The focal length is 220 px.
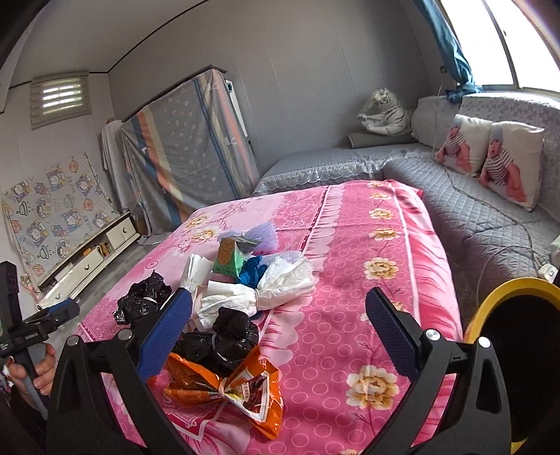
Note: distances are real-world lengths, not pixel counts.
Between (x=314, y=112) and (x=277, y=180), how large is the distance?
1.163 m

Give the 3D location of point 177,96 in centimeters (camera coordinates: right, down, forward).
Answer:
(-107.4, -137.6, 175.6)

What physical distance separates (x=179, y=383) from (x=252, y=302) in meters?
0.133

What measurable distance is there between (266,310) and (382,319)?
208mm

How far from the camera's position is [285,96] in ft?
6.883

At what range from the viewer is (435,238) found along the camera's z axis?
1.158ft

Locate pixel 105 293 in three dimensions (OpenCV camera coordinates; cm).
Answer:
(-184.7, 69.6, 162.9)

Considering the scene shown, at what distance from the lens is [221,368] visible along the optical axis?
18.3 cm

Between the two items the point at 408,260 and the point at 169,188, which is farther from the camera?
the point at 169,188

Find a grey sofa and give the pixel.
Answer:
(473, 210)

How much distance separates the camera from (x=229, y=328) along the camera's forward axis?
21.2cm

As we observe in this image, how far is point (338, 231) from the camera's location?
1.303 feet

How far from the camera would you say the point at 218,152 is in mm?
2000

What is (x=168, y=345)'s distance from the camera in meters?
0.077

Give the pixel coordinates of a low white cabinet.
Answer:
[88,259]

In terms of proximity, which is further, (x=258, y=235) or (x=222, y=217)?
(x=222, y=217)

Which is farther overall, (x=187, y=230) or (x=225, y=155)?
(x=225, y=155)

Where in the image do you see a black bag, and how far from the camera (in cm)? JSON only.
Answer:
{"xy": [224, 336], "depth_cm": 20.7}

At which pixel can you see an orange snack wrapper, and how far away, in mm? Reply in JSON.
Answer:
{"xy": [228, 385], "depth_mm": 148}

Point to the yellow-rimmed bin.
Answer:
[508, 336]

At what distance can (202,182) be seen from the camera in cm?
217.5
